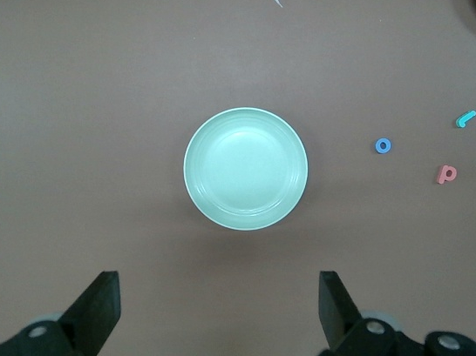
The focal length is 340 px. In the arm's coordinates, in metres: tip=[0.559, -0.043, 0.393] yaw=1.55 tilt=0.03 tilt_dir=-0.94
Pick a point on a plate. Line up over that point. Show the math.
Plate: at (245, 169)
Going straight down, the gripper lands at: (242, 162)
Offset right in the image ≈ 0.005 m
Offset up in the image ≈ -0.011 m
Image right, in the arm's axes = (cos(yaw), sin(yaw)) = (cos(1.55), sin(1.55)) = (0.021, 1.000)
Image up, in the arm's axes = (-sin(yaw), cos(yaw)) = (-1.000, 0.021)
Move = offset right × image right + offset up × image up = 0.005 × (0.021, 1.000) + (-0.011) × (-1.000, 0.021) = (0.011, 0.005) m
Goal = tip + move = (0.559, -0.043) + (0.011, 0.005) = (0.570, -0.038) m
Length of the move = √(0.011² + 0.005²) = 0.012 m
Lined up to begin with (within 0.02 m)? 0.012 < 0.02, so yes
